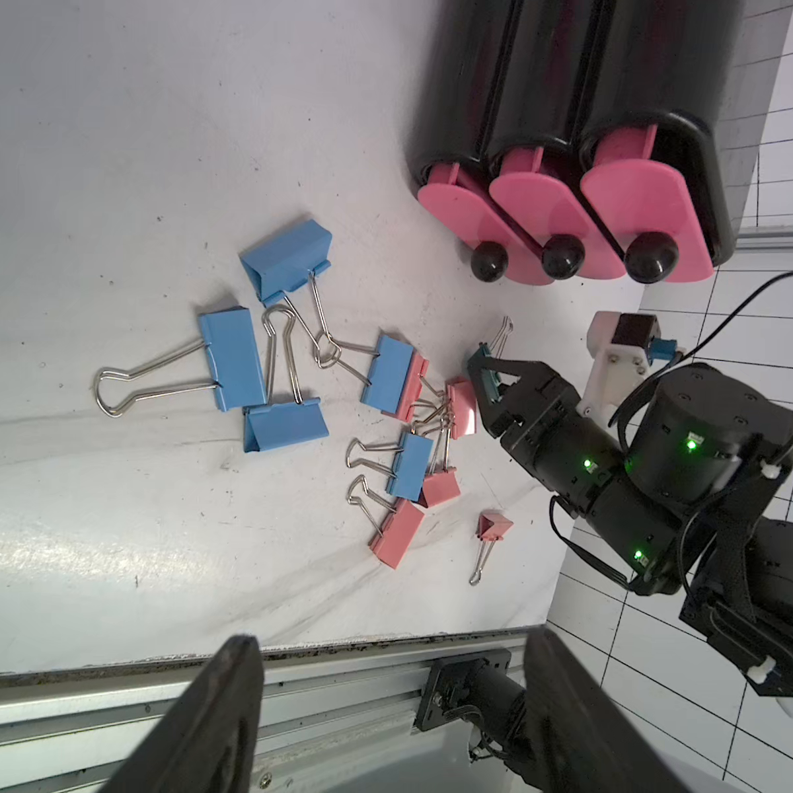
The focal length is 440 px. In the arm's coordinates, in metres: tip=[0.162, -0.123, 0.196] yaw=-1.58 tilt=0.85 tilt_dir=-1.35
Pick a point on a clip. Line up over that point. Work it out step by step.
Clip: pixel (228, 339)
Spot straight below the gripper: (93, 434)
Gap right in the picture: about 0.067 m
Gap up in the picture: about 0.035 m
Picture right, in the arm's axes = (cos(yaw), sin(yaw)) = (cos(-1.58), sin(-1.58)) = (-0.009, -1.000)
Picture up, in the arm's axes = (-sin(yaw), cos(yaw)) = (1.000, -0.009)
Move = gap right * picture right + gap up * picture up = 0.067 * (-0.009, -1.000) + 0.035 * (1.000, -0.009) = (0.034, -0.067) m
New position = tip + move = (0.162, -0.123) + (0.034, -0.067) = (0.196, -0.190) m
Distance to move = sqrt(0.034^2 + (-0.067)^2) = 0.075 m
Lined up to begin with (within 0.02 m)? 0.075 >= 0.02, so no
